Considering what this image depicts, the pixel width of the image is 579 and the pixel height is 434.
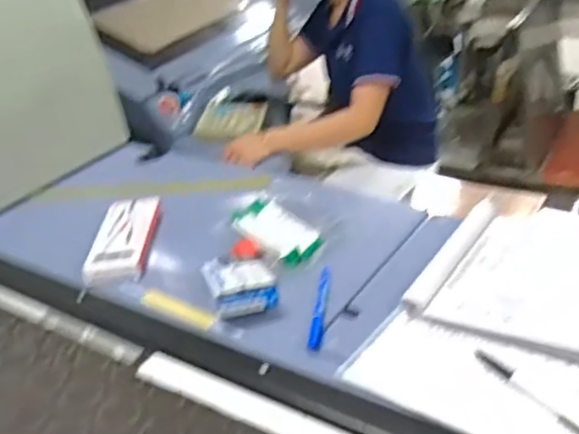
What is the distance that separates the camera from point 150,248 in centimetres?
85.9

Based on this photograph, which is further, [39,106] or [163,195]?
[39,106]

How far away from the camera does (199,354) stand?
2.224 feet

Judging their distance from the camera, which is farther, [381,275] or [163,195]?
[163,195]

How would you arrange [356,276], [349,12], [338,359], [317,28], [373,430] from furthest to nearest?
[317,28] → [349,12] → [356,276] → [338,359] → [373,430]

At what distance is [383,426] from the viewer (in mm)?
563

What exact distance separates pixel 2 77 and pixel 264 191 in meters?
0.442

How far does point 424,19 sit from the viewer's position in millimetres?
2631

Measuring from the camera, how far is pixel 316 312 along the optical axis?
70.9cm

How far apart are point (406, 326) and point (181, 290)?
0.265 metres

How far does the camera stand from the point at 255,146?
1510mm

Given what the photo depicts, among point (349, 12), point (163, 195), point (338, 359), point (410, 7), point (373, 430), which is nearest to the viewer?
point (373, 430)

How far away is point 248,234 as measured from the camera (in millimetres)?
891

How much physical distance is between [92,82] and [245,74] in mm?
824

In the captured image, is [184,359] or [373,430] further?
[184,359]

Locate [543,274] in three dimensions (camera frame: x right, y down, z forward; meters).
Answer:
(0.269, 0.061, 0.703)

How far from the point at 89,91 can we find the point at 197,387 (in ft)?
2.169

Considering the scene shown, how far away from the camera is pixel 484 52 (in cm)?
260.2

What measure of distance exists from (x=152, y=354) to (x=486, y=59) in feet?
7.383

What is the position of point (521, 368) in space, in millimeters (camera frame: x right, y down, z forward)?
(210, 137, 598)

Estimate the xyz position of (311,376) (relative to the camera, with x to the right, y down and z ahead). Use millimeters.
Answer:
(21, 153, 629)

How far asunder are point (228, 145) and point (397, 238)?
0.777 metres

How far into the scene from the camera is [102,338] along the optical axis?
720 millimetres
